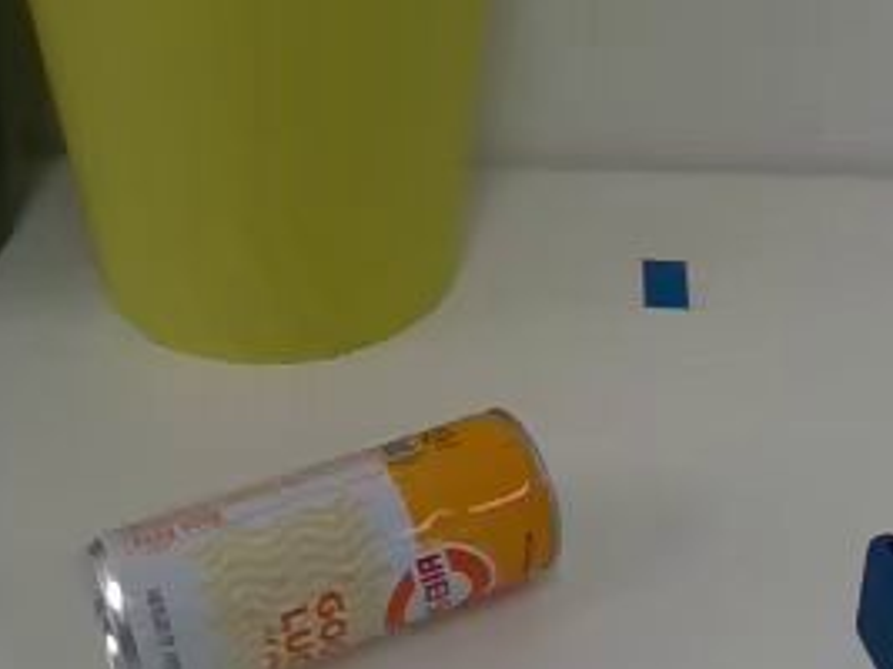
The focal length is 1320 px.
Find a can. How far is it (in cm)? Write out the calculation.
Position in the image: (329, 566)
Endpoints: (106, 639), (553, 489)
Size in pixels = √((553 − 106)² + (639 − 489)²) = 471 px
Actual size ≈ 13.5 cm
Depth = focal length × actual size ÷ size in pixels = 1320 × 13.5 ÷ 471 = 37.8 cm
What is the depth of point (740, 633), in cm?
39.6
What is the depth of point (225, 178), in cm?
47.5
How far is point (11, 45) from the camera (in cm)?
65.1
